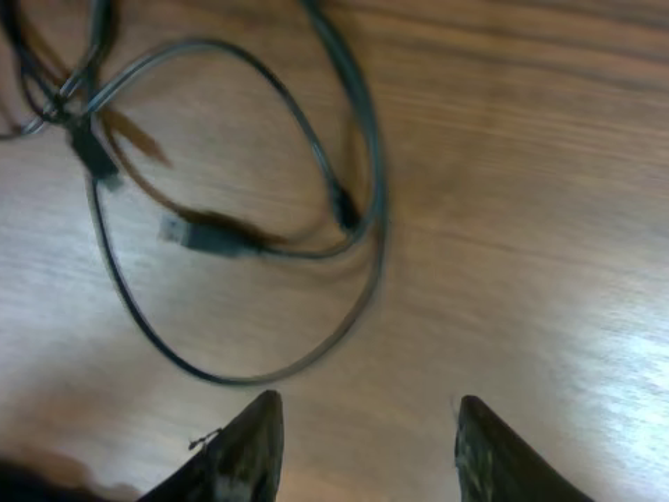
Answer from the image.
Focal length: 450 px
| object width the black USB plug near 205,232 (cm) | 2 |
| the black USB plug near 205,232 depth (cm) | 22 |
